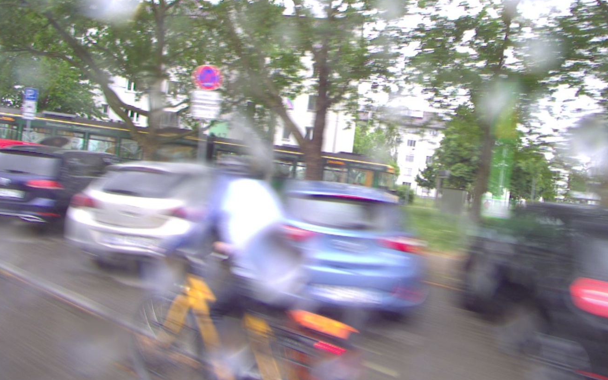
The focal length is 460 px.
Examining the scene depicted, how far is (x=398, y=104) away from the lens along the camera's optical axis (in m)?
21.5

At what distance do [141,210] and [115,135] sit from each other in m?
25.3

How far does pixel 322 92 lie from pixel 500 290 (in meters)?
13.2

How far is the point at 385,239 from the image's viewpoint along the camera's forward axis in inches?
180

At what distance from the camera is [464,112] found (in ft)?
83.5

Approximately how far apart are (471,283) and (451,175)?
123 ft

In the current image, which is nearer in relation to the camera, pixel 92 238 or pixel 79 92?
pixel 92 238

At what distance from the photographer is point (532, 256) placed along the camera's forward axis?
409 cm

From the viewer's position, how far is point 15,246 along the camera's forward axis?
24.7ft

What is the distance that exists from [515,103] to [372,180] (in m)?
22.9

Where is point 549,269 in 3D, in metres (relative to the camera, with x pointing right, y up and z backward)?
(2.13, -0.66, -3.76)

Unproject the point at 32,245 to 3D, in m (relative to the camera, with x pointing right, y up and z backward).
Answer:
(-4.20, -0.83, -7.61)

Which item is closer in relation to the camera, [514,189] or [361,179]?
[361,179]

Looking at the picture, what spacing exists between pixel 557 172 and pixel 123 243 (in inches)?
803

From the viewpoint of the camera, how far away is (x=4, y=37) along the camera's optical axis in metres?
21.8

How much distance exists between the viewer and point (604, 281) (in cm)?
319

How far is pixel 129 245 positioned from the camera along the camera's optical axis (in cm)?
576

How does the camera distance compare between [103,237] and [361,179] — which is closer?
[103,237]

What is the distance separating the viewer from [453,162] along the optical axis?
142 ft

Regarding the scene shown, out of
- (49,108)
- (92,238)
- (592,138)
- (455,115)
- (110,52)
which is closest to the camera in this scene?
(92,238)

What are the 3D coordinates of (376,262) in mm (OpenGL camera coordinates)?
(729, -703, -4509)

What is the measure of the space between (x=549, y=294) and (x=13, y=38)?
29.4 m

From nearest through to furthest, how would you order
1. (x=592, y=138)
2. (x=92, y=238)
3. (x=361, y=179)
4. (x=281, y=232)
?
1. (x=281, y=232)
2. (x=92, y=238)
3. (x=592, y=138)
4. (x=361, y=179)
